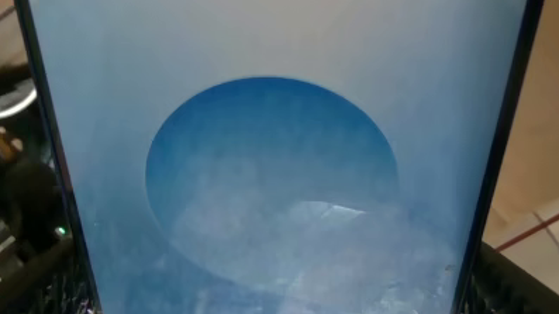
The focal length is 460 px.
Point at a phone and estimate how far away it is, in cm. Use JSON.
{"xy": [280, 21], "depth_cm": 6.8}
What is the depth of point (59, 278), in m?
0.078
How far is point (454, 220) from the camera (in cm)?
8.1
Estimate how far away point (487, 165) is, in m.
0.076
